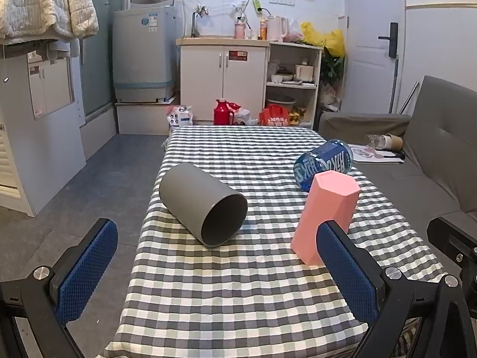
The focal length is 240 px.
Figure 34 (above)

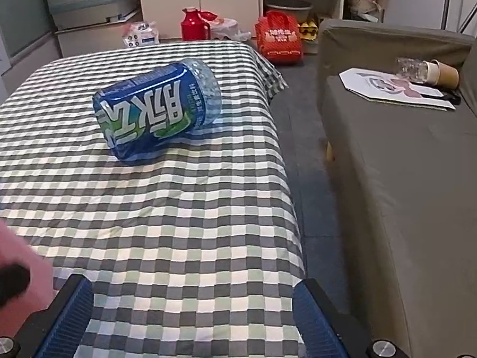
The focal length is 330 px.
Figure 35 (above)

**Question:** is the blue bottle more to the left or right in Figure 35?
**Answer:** Left.

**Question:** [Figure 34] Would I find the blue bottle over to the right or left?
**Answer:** Right.

